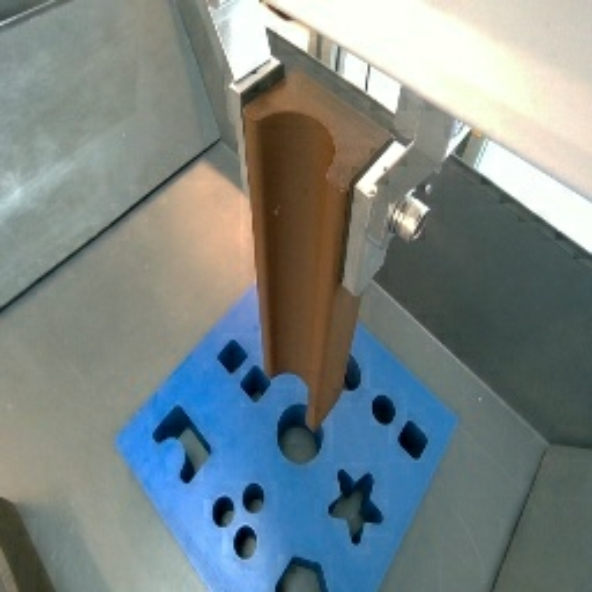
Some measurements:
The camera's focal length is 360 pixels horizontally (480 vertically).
Depth to pixel (364, 472), please. In centimeters, please. Roughly is fine. Number only. -> 32
Give a pixel on the blue board, and its distance along the optical axis in centimeters. -> (232, 412), 34 centimetres
How far back from the lens is pixel (359, 567)? In centimeters, please. Roughly is fine. Number only. -> 29
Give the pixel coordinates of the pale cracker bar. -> no pale cracker bar visible
